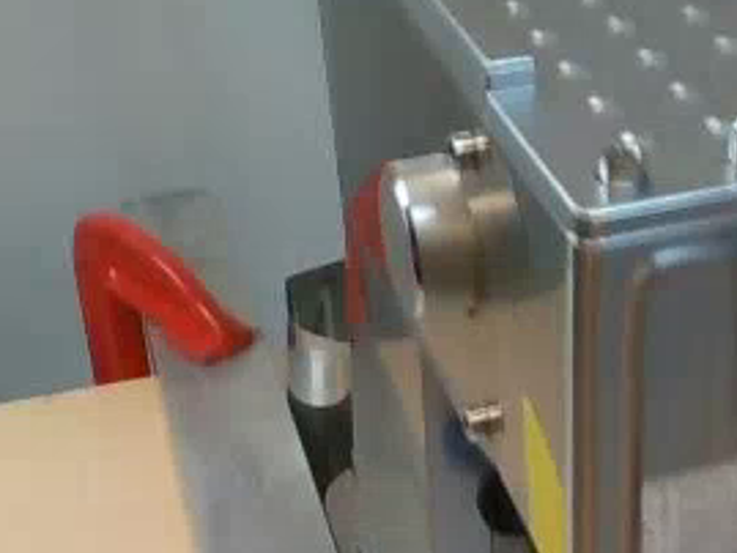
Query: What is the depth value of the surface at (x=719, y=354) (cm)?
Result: The depth is 30.9 centimeters.
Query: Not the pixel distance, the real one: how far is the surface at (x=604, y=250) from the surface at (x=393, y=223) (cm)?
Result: 9.3 centimeters or so.
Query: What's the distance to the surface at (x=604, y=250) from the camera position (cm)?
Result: Estimated at 29.2 centimeters.
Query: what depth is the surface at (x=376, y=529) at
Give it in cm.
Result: I'd say 58.3 centimeters.
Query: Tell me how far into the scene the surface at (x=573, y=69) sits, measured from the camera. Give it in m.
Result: About 0.345 meters from the camera.
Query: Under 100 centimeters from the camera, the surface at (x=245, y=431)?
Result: Yes.
